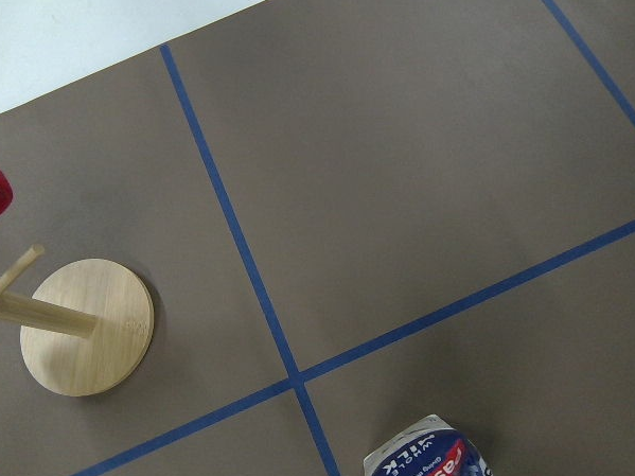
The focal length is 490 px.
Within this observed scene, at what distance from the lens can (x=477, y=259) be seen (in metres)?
0.451

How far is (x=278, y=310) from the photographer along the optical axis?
1.497ft

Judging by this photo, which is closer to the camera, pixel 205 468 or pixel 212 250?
pixel 205 468

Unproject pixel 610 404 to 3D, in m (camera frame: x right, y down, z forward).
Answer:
(0.244, 0.139, 0.404)

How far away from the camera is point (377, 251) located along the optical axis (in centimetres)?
46.3

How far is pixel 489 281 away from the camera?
444mm

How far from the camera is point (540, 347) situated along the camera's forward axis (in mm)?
423

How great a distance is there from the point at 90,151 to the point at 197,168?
0.396 ft

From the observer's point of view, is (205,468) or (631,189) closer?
(205,468)

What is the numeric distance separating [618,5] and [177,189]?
1.636ft

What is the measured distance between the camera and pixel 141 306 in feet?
1.505

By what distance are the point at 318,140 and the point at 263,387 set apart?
0.247m

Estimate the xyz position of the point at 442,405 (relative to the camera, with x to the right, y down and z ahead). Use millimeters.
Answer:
(107, 143, 417)

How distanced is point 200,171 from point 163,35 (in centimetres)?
23.9

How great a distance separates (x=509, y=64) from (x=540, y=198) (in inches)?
5.90

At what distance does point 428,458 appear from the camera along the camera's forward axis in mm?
271

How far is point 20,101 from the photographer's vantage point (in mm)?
627

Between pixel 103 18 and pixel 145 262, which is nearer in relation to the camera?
pixel 145 262

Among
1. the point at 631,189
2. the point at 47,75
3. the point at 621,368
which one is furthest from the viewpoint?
the point at 47,75

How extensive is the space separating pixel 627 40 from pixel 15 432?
0.705m

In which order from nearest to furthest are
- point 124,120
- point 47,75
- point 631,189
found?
point 631,189 → point 124,120 → point 47,75

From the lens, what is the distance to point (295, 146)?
1.656 feet

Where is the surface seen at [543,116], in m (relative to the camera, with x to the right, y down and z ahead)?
(0.223, -0.121, 0.487)
